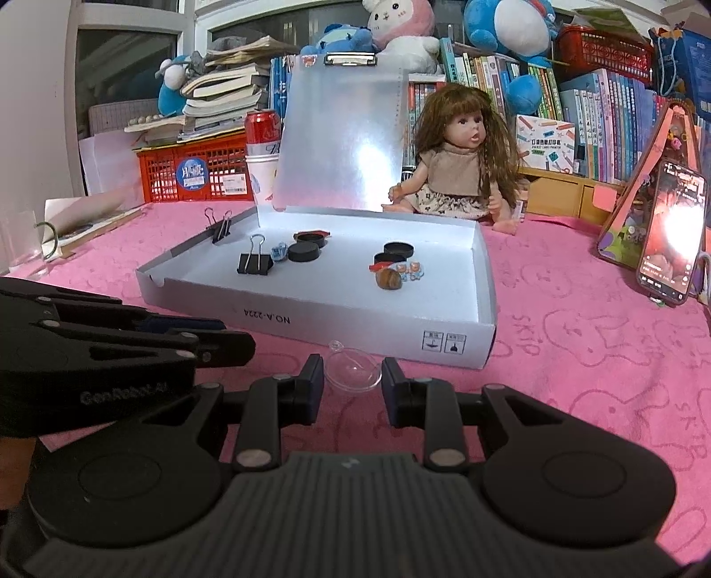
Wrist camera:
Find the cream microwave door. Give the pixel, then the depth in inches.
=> No cream microwave door in this image.
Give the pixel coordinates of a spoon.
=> Not in frame.
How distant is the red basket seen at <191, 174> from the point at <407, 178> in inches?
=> 19.3 inches.
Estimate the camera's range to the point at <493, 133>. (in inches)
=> 17.8 inches.
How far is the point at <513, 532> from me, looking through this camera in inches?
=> 1.4 inches.
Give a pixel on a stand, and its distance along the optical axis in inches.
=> <629, 234>, 12.9 inches
